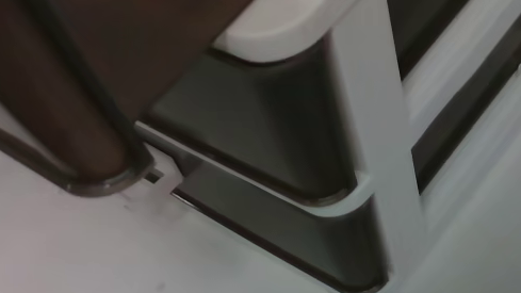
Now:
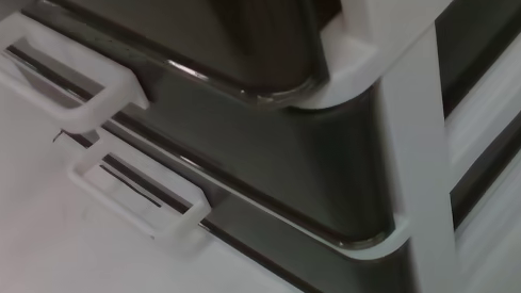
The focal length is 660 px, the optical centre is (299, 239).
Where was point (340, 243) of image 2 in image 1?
[305, 201]
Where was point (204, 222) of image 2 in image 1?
[176, 191]
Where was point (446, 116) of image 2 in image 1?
[403, 76]
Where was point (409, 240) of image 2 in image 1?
[372, 196]
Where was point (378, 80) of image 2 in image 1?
[329, 32]
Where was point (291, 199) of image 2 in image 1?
[255, 159]
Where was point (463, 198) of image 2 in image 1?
[429, 161]
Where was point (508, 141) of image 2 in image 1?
[472, 102]
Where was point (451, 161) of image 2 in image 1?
[410, 118]
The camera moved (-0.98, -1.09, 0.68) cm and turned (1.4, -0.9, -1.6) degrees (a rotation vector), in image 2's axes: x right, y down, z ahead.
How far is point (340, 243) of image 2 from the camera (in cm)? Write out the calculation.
In image 1: (305, 201)
Lens distortion: small
Without the rotation = (305, 201) rotated by (-1.4, 0.9, 1.6) degrees = (316, 217)
Disparity in y = 217 - 243 = -26 px
Pixels from centre = 217 - 239 = -22 px
Depth = (focal length * move down - pixels from centre * move ahead) / disparity = (660 * (-1.09) - (-22) * 0.68) / (-26) = (-719.4 - (-14.96)) / (-26) = -704.44 / (-26) = 27.1 cm
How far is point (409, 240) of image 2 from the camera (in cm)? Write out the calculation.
In image 1: (372, 196)
Lens distortion: small
Without the rotation = (372, 196) rotated by (-1.4, 0.9, 1.6) degrees = (383, 214)
Disparity in x = 383 - 409 = -26 px
Pixels from centre = 383 - 299 = 84 px
Depth = (focal length * move right - pixels from centre * move ahead) / disparity = (660 * (-0.98) - 84 * 0.68) / (-26) = (-646.8 - 57.12) / (-26) = -703.92 / (-26) = 27.1 cm
